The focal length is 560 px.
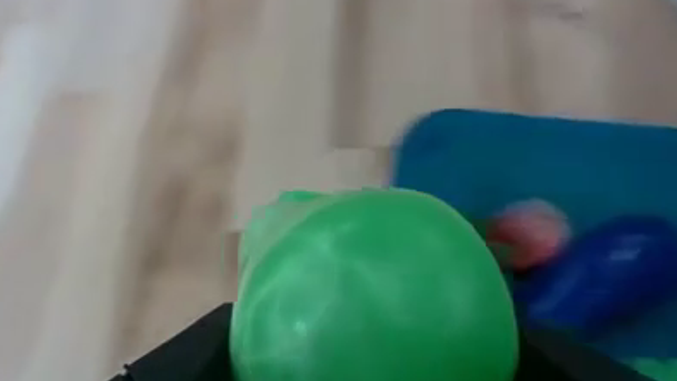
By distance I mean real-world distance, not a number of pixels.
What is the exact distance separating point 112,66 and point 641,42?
0.940 ft

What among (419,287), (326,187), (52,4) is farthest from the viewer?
(52,4)

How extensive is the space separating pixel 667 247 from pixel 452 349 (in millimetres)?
153

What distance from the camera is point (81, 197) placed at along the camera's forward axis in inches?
11.45

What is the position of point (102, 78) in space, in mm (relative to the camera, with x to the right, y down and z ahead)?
(-141, -67, 331)

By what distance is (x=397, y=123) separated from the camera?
0.917ft

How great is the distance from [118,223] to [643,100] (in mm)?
258

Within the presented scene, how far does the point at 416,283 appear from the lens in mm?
80

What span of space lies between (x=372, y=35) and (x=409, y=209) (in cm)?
23.8

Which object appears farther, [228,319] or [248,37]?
[248,37]

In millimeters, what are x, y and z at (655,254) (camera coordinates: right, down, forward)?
(109, 22, 196)

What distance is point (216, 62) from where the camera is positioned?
12.64 inches

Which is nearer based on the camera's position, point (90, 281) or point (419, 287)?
point (419, 287)

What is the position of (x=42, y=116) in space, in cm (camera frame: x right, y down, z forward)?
(-17.6, -4.4, 32.5)

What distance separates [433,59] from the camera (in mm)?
295

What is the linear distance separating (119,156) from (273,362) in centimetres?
25.2

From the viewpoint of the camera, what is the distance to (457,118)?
20.0 centimetres

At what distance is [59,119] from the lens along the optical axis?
0.321 m

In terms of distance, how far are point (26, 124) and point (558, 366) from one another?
33.4 cm

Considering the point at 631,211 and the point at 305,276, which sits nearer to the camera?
the point at 305,276

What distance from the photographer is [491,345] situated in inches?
3.20

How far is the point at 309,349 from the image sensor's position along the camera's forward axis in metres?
0.076

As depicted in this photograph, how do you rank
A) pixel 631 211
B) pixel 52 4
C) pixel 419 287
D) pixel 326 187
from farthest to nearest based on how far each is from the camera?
pixel 52 4 → pixel 326 187 → pixel 631 211 → pixel 419 287
